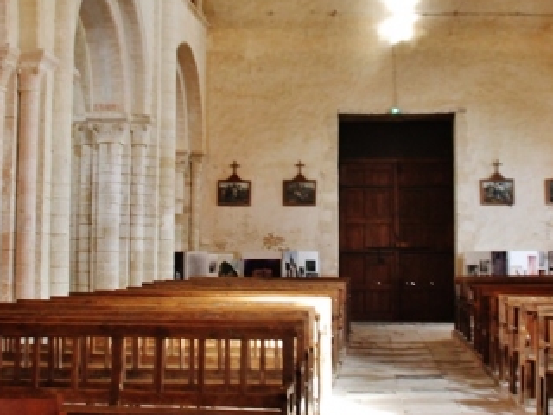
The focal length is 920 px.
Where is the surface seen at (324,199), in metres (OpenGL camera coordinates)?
(0.91, 0.15, -17.51)

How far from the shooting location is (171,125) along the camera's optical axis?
13.9 metres

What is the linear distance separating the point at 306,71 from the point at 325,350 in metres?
10.7

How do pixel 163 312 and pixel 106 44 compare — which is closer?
pixel 163 312

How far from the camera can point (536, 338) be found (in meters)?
6.52

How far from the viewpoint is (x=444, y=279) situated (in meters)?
18.4

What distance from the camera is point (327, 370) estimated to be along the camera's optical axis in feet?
25.8

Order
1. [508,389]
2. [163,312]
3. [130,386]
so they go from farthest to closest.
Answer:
[508,389]
[163,312]
[130,386]

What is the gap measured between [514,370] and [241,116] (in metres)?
10.7

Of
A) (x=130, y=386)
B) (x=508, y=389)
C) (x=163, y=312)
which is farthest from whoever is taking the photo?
(x=508, y=389)

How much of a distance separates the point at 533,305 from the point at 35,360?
374 cm

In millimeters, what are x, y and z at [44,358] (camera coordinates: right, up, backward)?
(-1517, -989, -6187)

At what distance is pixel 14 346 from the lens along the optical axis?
5.30m

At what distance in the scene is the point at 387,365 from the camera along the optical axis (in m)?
10.5

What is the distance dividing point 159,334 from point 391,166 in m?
14.4

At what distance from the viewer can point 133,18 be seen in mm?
12851

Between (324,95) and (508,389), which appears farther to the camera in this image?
(324,95)

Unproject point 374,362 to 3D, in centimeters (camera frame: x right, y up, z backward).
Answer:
(116, -182, -1089)

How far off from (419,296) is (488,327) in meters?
8.37

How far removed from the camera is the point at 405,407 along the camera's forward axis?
7619 mm

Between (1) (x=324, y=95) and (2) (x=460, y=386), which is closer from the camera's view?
(2) (x=460, y=386)

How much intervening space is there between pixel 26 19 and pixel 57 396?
6871 mm

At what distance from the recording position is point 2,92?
9096mm
